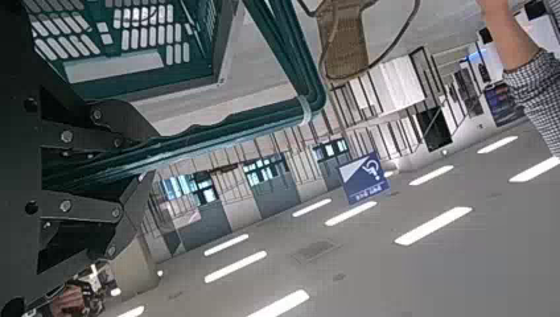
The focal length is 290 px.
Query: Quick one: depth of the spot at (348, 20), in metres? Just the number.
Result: 1.71
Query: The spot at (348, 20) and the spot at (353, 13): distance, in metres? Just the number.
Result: 0.05
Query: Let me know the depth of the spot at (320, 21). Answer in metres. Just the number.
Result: 1.54
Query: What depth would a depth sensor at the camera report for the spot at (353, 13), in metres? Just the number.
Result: 1.71
